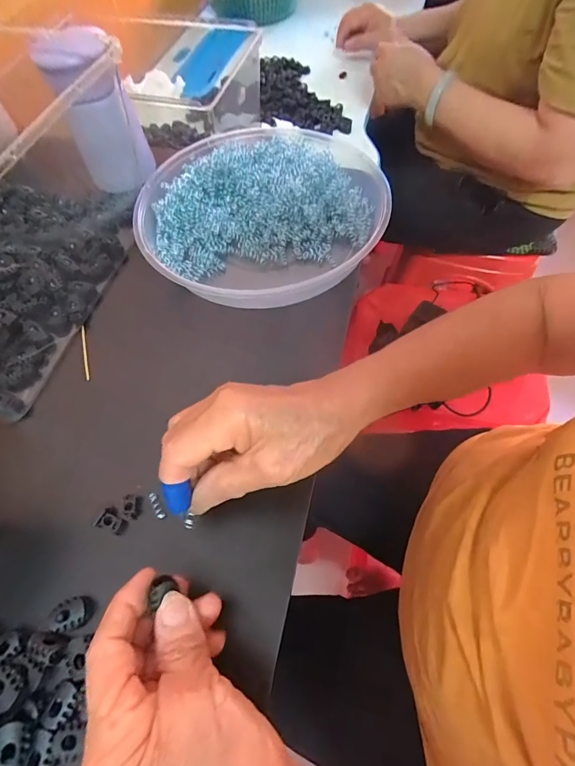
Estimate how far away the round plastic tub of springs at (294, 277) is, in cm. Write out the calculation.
Edges: (132, 218), (389, 218)
Physical size ≈ 25.6 cm
Apparent size = 389 − 132 = 257 px
Focal length ≈ 390 px
Distance from the camera = focal length × physical size ÷ apparent size = 390 × 25.6 ÷ 257 = 38.8 cm
